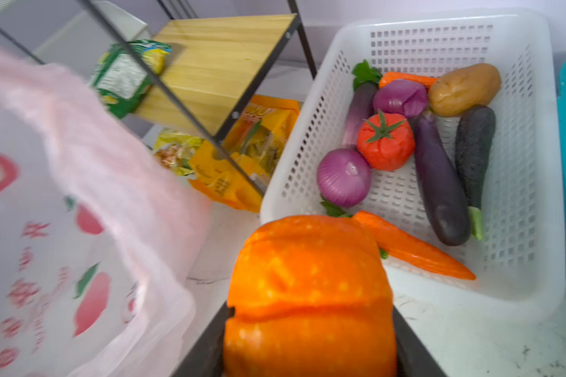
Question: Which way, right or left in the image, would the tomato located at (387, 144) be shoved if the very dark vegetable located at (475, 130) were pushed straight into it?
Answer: left

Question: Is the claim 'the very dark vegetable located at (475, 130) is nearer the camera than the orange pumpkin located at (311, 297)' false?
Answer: yes

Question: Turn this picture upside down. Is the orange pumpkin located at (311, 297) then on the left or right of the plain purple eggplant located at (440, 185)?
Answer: right

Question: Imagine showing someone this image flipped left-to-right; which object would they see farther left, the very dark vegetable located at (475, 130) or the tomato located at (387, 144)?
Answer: the very dark vegetable

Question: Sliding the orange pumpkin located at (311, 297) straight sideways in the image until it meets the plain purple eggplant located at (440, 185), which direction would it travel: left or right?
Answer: right

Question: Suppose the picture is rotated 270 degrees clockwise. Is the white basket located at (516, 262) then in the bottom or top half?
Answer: top

